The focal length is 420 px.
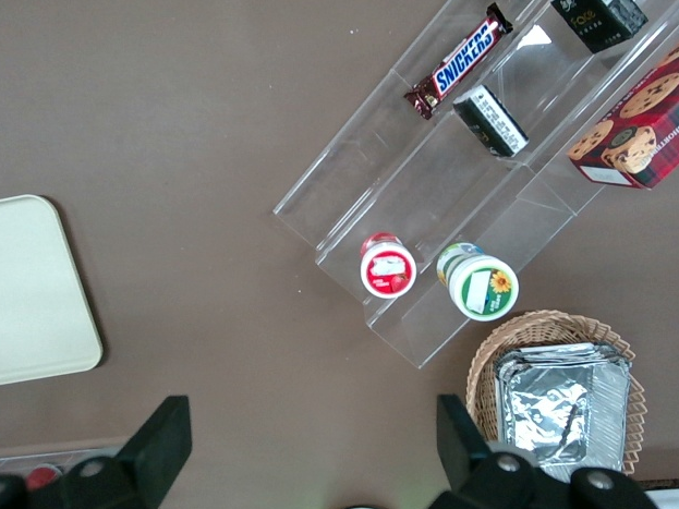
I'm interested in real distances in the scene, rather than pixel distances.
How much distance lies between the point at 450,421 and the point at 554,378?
52.3 centimetres

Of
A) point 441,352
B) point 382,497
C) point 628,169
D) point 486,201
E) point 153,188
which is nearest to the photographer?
point 628,169

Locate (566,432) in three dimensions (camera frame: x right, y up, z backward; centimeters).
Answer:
(32.0, -25.1, -58.6)

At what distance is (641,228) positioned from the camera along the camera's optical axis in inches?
22.48

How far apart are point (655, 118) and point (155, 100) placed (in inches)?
21.41

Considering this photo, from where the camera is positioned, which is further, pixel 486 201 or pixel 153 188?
pixel 153 188

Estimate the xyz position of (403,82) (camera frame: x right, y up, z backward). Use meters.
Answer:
(0.082, 0.220, -0.534)

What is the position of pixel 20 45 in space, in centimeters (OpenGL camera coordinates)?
(-40.7, 26.7, -53.3)

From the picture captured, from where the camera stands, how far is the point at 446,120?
0.46 metres

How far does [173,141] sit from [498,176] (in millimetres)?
413

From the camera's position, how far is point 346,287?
603mm

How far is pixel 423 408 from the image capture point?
640mm

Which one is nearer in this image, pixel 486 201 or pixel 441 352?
pixel 486 201

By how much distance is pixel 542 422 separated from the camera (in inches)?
22.92

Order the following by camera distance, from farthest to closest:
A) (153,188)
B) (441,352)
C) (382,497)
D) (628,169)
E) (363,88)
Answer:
1. (382,497)
2. (441,352)
3. (153,188)
4. (363,88)
5. (628,169)

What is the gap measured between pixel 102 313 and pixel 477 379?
21.79 inches

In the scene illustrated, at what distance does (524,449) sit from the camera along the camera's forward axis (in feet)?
1.94

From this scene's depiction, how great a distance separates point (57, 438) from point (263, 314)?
15.76 inches

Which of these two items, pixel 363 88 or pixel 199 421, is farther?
pixel 199 421

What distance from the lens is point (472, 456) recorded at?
0.10 m

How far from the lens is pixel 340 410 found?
644 mm

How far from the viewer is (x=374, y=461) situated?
0.66m

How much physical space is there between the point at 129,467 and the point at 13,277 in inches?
25.61
